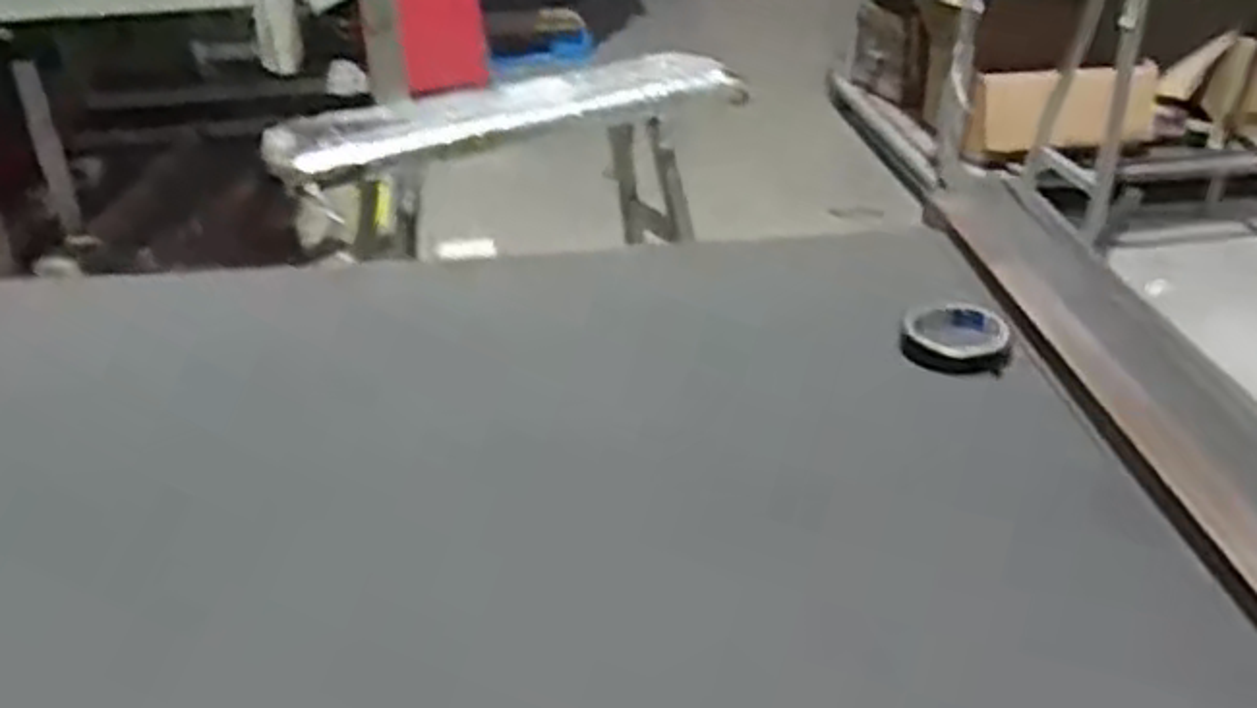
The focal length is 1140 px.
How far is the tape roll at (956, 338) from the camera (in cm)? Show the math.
Edges: (899, 338), (1012, 338)
Actual size ≈ 9.4 cm
Apparent size = 1012 - 899 = 113 px
Depth = focal length · actual size / apparent size = 1140 · 9.4 / 113 = 94.8 cm
